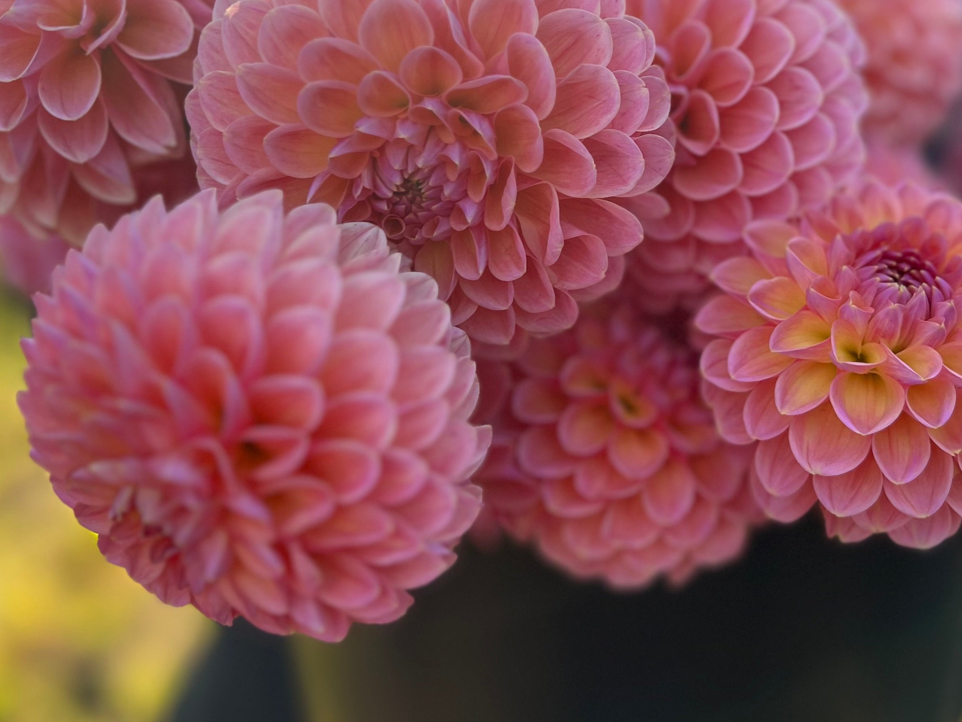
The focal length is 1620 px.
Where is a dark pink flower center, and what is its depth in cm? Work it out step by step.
Location: (904, 267)
Endpoints: (854, 249), (957, 283)
Size in the image = √((957 − 854)² + (283 − 249)²) = 108 px
Actual size ≈ 2.6 cm
Depth = focal length × actual size ÷ size in the image = 1620 × 2.6 ÷ 108 = 39.0 cm
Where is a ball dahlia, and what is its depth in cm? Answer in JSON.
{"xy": [442, 100], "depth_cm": 35.3}
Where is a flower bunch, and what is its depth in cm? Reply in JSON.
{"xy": [540, 222], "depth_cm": 35.8}
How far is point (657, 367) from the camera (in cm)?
43.0
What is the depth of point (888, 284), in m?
0.37
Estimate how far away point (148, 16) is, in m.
0.40
